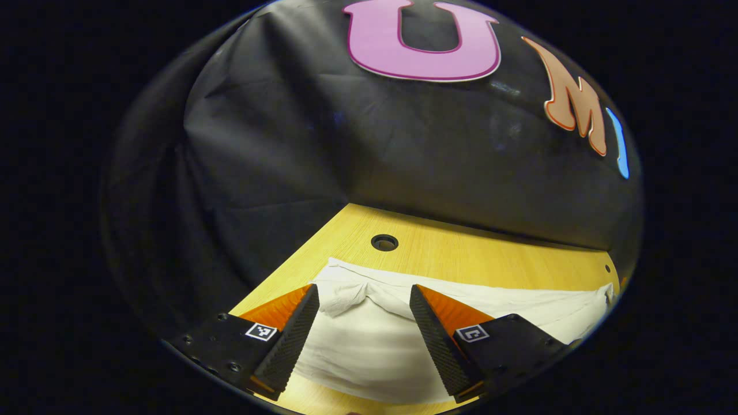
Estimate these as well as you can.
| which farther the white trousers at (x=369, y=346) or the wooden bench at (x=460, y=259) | the wooden bench |
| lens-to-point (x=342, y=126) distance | 38.1cm |
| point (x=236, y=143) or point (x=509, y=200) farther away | point (x=509, y=200) |
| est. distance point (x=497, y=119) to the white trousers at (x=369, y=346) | 50.0cm |
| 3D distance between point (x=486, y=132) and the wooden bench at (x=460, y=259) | 30.8cm |
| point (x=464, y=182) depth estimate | 37.8cm |
